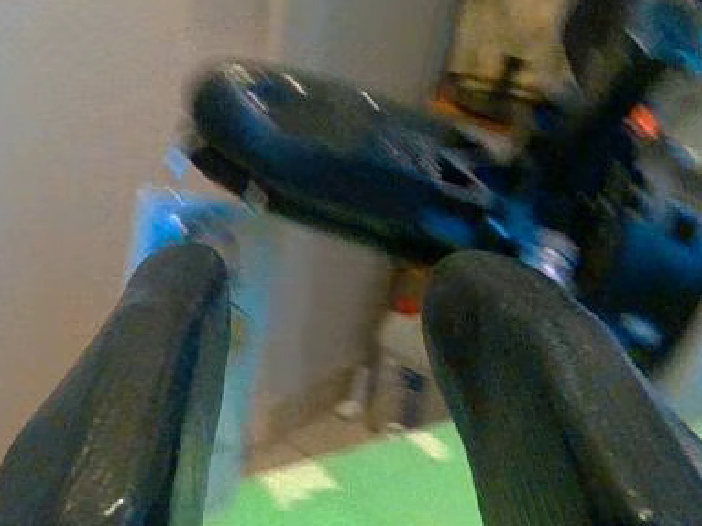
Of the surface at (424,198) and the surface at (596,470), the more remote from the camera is the surface at (424,198).
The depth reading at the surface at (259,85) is 13.4 cm.
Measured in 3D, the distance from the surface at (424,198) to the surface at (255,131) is 3.3 cm.
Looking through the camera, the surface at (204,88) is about 13.4 cm away.
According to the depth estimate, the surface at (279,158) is 13.3 cm from the camera.
